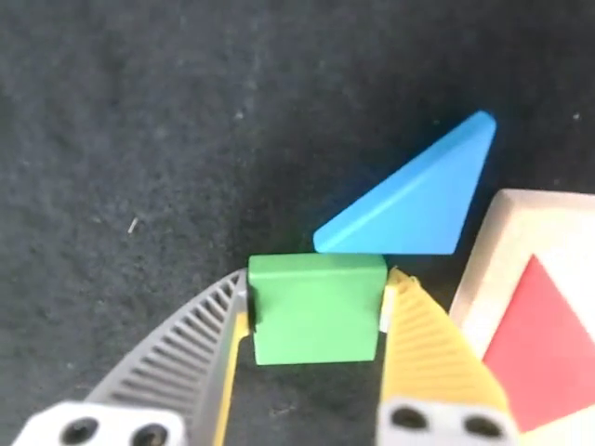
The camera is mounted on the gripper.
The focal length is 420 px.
(1) How much larger is the depth of the spot at pixel (x=353, y=282) than that of the spot at pixel (x=183, y=119)?
Solution: 0.021 metres
(2) Estimate the distance between the camera and the blue wooden triangle @ (x=409, y=209).
Solution: 0.103 metres
(3) Tell me how far into the scene the spot at pixel (x=289, y=211) sits, measured from the camera.
Solution: 0.108 metres
(4) Where along the depth axis is the spot at pixel (x=514, y=404), counting from the camera?
Solution: 0.141 metres
